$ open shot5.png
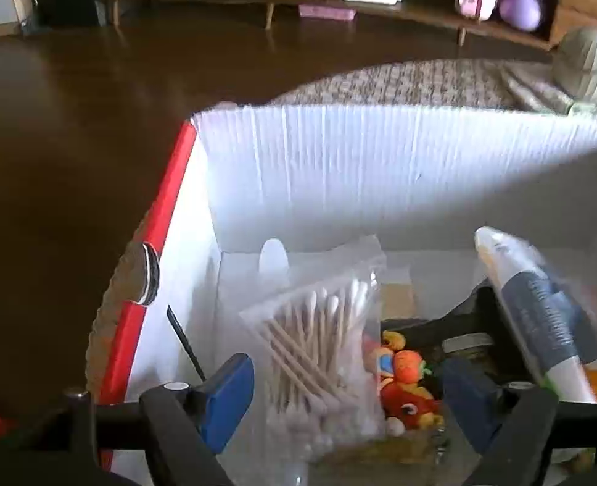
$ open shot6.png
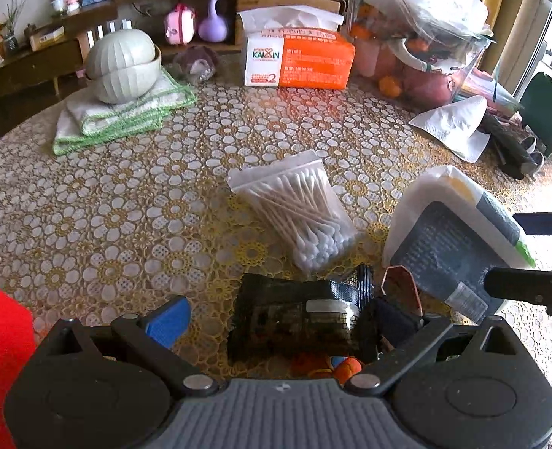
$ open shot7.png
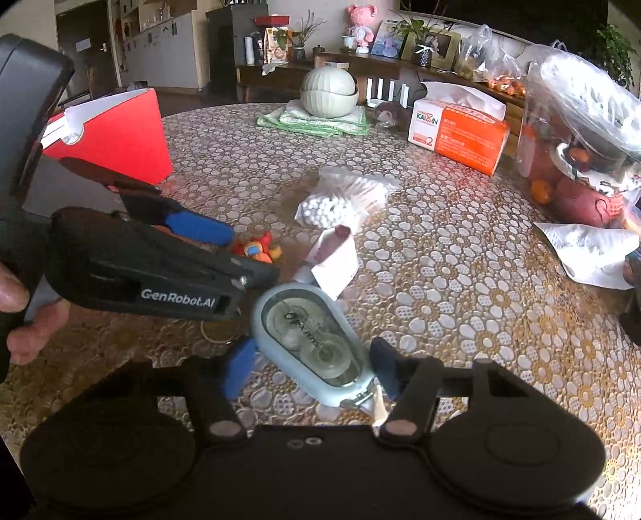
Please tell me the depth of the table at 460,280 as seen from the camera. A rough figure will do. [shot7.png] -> roughly 20 centimetres
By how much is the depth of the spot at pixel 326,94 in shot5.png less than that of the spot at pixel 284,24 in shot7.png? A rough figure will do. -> 127 centimetres
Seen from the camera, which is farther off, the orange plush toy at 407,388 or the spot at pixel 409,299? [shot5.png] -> the spot at pixel 409,299
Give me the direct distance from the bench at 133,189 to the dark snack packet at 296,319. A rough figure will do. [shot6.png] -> roughly 16 centimetres
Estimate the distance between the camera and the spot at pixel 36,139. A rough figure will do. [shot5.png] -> roughly 141 centimetres
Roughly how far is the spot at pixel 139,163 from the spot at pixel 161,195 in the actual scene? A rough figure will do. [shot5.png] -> roughly 116 centimetres
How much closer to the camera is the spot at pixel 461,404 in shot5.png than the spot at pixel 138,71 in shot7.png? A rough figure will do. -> 285 centimetres
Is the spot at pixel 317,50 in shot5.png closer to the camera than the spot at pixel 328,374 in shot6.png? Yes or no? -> no
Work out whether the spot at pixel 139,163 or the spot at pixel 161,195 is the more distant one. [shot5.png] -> the spot at pixel 139,163
